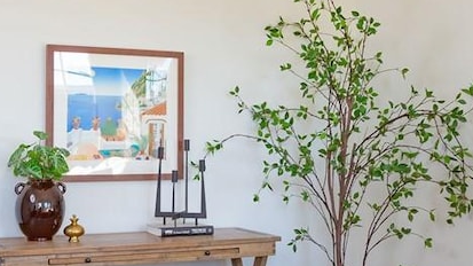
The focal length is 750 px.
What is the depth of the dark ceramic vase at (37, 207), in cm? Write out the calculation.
Edge pixels: (40, 180), (40, 241)
Real size ~ 24.1 cm
Size in the image = 241 - 180 = 61 px
Distance from the camera = focal length * real size / size in the image = 750 * 24.1 / 61 = 296.3 cm
